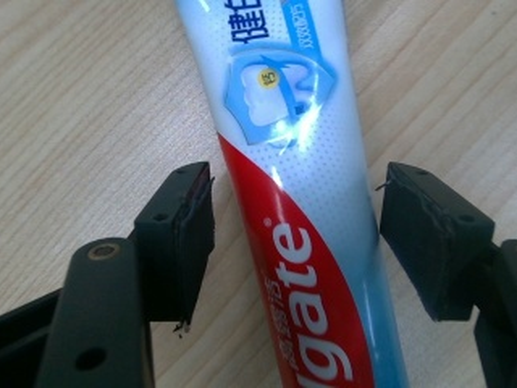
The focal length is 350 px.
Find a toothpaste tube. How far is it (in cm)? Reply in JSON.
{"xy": [290, 201], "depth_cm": 9.3}
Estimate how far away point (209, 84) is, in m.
0.10
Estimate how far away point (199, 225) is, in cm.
8.8
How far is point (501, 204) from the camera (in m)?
0.12
